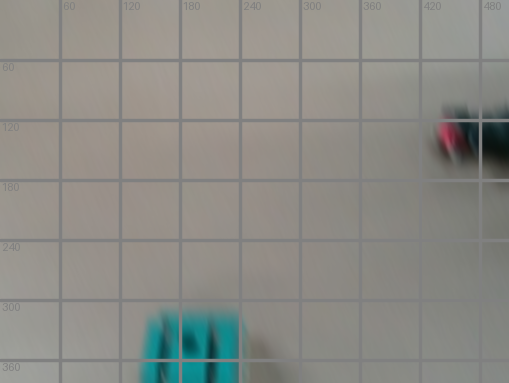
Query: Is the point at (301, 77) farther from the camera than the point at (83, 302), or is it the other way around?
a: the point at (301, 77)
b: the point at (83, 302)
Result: a
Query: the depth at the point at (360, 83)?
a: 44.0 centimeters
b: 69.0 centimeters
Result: a
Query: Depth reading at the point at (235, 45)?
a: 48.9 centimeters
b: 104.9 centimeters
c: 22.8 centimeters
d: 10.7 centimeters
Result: a
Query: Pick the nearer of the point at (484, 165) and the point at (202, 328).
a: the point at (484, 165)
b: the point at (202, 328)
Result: b
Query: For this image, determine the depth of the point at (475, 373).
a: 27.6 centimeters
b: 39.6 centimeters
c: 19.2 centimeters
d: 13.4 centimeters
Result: a
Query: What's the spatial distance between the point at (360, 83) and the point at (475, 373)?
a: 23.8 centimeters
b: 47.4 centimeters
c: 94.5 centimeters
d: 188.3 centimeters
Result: a
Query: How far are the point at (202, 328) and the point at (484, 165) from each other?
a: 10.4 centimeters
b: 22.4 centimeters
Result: b
